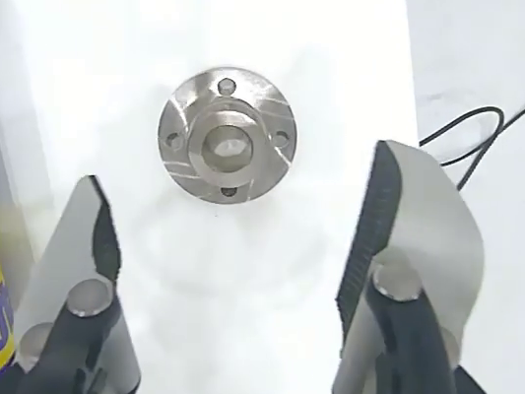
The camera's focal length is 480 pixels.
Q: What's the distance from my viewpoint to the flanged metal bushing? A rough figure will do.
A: 18 cm
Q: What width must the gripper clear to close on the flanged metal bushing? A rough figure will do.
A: 5 cm
